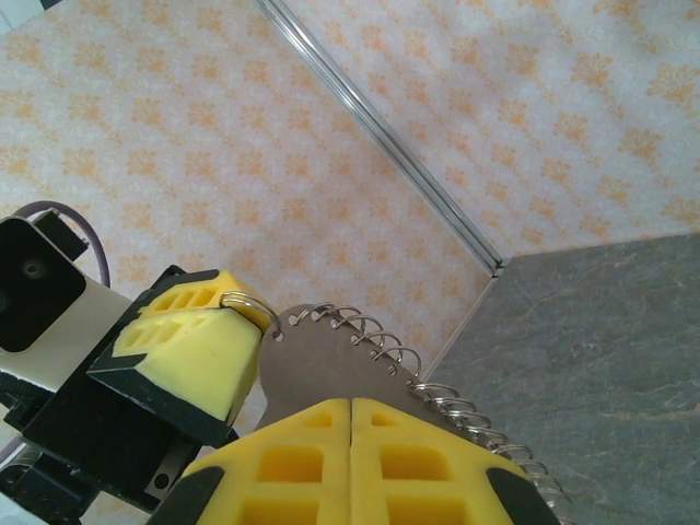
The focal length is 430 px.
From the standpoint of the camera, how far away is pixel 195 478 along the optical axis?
0.200 feet

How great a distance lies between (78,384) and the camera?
168 mm

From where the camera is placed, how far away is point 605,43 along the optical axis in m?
0.52

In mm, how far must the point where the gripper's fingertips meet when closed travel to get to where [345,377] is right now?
53

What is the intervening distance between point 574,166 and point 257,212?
1.833ft

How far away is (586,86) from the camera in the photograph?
57.4cm

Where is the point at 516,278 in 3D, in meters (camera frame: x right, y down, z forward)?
(0.328, 0.039, 0.861)

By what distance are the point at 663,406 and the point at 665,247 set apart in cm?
27.5

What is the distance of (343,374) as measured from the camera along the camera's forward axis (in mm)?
146

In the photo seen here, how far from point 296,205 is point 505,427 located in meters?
0.54

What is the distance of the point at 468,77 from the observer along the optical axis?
2.258ft

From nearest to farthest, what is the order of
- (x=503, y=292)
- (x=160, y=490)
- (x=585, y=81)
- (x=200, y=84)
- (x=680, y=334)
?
(x=160, y=490)
(x=680, y=334)
(x=585, y=81)
(x=200, y=84)
(x=503, y=292)

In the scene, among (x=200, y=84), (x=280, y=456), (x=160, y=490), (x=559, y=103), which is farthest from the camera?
(x=200, y=84)

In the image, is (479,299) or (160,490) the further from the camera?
(479,299)

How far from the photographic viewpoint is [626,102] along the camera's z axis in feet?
1.82

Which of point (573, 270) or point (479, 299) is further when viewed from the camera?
point (479, 299)

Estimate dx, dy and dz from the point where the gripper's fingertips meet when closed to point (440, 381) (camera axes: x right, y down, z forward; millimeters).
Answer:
(158, 191, 695)

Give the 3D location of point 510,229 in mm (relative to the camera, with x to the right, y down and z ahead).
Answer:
(329, -63, 901)

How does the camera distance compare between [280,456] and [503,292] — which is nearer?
[280,456]

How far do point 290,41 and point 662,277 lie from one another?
2.562 ft

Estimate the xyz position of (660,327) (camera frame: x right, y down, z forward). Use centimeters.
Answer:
(38.7, 8.7, 53.6)

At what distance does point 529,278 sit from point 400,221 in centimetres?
28.9

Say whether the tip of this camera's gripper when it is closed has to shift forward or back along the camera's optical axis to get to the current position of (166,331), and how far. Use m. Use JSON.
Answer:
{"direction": "forward", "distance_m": 0.059}

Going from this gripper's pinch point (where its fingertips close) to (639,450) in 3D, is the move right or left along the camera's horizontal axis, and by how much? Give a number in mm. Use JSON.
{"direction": "right", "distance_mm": 299}

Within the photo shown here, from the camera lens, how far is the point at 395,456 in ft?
0.23

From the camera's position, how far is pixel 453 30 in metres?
0.64

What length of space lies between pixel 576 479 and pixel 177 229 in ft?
2.29
